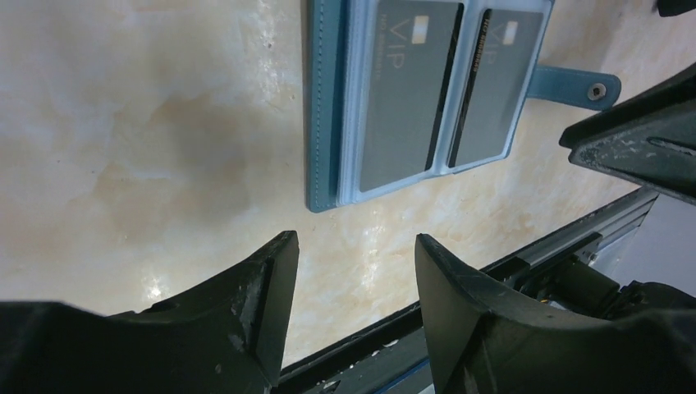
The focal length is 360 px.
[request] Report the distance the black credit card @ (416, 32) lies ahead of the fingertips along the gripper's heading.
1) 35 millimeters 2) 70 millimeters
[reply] 2
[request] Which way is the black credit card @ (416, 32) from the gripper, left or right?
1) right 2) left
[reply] 1
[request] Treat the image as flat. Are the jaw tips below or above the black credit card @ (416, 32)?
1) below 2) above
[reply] 1
